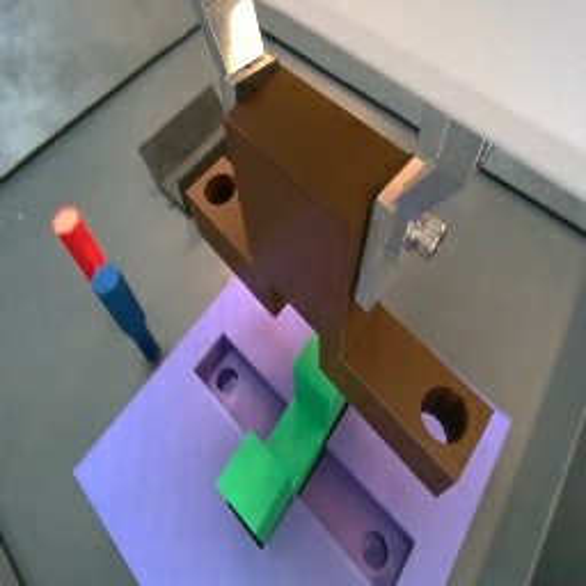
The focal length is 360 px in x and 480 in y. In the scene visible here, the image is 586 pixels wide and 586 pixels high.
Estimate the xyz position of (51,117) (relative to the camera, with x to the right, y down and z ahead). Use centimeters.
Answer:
(-32.2, -18.3, 48.7)

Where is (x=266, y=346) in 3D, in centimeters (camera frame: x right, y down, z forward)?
(-1.6, 3.1, 29.4)

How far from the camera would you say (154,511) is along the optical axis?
0.247m

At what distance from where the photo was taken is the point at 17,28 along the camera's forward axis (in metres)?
0.467

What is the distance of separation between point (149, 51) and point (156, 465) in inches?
19.39

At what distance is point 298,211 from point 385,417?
0.090 metres

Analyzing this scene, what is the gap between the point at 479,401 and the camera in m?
0.164

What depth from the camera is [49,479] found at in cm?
31.2

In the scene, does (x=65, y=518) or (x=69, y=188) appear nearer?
(x=65, y=518)

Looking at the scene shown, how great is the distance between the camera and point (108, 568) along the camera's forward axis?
0.282 metres

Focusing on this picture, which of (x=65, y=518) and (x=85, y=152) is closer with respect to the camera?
(x=65, y=518)

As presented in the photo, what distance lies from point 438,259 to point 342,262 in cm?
29.5

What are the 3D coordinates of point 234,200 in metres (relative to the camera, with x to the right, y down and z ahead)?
(-0.032, -0.045, 0.225)

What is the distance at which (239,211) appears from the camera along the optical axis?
0.728ft

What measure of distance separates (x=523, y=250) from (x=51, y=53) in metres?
0.624

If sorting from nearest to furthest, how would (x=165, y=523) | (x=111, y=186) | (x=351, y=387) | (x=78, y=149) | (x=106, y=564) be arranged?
(x=351, y=387), (x=165, y=523), (x=106, y=564), (x=111, y=186), (x=78, y=149)

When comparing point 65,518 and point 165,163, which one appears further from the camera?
point 165,163

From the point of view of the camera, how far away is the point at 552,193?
395mm

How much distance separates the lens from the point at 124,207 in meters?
0.438

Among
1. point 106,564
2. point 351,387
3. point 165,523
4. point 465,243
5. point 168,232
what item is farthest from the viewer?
point 168,232

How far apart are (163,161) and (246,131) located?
343mm

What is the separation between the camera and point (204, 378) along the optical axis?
0.305 metres

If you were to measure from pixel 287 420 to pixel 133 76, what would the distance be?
0.492 m
